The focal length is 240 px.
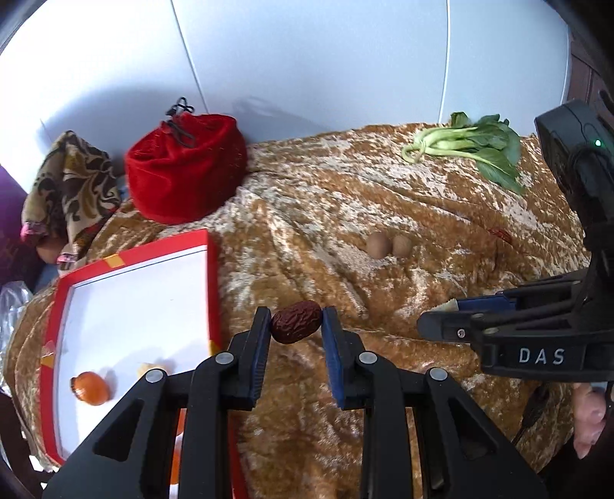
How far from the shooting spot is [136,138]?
32.1 cm

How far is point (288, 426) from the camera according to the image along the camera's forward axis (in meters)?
0.14

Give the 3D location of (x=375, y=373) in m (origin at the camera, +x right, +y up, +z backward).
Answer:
(0.028, -0.043, -0.071)

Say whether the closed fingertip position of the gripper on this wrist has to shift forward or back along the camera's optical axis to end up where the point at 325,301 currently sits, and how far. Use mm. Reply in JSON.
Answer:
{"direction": "forward", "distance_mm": 69}

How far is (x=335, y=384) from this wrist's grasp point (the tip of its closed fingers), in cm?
5.8

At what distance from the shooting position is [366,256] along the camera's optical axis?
21.7cm

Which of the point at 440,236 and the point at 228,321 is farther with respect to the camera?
the point at 440,236

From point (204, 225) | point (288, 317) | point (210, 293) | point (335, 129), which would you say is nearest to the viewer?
point (288, 317)

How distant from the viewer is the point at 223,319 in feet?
0.64

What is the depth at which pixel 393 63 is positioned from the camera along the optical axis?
24.8 cm

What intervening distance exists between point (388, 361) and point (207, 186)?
0.804 feet

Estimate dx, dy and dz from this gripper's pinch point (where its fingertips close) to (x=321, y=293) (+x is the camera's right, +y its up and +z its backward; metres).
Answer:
(0.023, -0.002, -0.072)

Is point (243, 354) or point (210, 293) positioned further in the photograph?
point (210, 293)

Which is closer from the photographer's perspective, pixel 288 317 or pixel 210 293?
pixel 288 317

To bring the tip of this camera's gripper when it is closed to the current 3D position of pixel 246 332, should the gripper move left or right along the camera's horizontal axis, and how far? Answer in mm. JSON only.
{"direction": "left", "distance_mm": 22}

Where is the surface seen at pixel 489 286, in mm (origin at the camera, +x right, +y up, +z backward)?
(190, -34, -172)

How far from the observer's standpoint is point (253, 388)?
70 millimetres

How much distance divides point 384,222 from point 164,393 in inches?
9.14

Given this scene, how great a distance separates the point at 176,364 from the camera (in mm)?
168

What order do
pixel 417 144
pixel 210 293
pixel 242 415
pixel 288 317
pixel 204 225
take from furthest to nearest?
pixel 417 144 > pixel 204 225 > pixel 210 293 > pixel 242 415 > pixel 288 317

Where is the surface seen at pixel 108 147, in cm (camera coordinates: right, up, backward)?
(-36.3, 20.2, -32.0)

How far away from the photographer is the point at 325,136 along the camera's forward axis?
13.61 inches

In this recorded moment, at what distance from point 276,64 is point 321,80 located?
2.74 inches

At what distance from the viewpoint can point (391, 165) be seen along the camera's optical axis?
0.28 metres

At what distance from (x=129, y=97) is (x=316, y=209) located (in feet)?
1.19

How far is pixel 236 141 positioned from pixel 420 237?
0.798 ft

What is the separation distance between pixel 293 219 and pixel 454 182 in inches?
8.56
